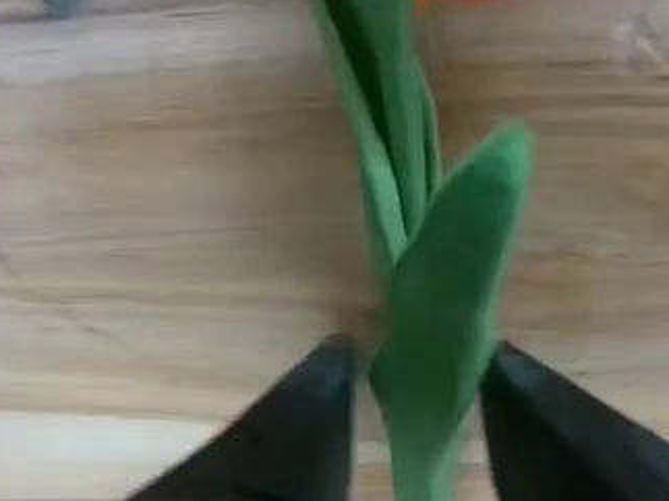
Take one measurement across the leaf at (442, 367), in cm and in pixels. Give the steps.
Real size: about 1.5 cm
Opposite edges: (377, 353), (480, 375)
Apparent size = sqrt((480 - 377)^2 + (375 - 353)^2) = 105 px
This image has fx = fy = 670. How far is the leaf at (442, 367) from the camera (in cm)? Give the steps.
Distance from the camera = focal length * real size / apparent size = 670 * 1.5 / 105 = 9.6 cm
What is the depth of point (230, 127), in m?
0.090
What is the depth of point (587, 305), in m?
0.103
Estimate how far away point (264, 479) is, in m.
0.063
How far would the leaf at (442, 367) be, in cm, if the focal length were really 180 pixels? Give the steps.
Distance from the camera = focal length * real size / apparent size = 180 * 1.5 / 105 = 2.6 cm
